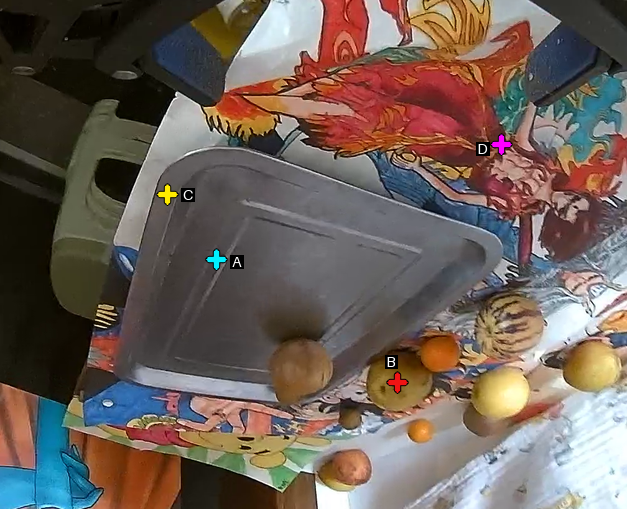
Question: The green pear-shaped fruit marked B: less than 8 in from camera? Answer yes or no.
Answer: no

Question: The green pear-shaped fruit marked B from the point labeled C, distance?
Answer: 9.4 in

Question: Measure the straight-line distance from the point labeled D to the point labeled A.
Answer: 6.9 in

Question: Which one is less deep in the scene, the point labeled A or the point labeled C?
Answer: the point labeled C

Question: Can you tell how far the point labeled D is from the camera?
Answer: 8.4 in

